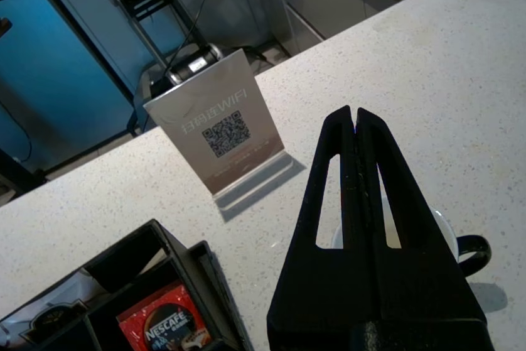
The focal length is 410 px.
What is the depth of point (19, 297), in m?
0.440
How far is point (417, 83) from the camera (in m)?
0.519
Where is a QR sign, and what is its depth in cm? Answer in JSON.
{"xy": [218, 129], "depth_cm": 41.3}
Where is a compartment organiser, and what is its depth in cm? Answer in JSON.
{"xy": [123, 289], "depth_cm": 33.1}
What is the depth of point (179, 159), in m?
0.522
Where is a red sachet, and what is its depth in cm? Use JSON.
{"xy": [164, 327], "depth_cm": 34.1}
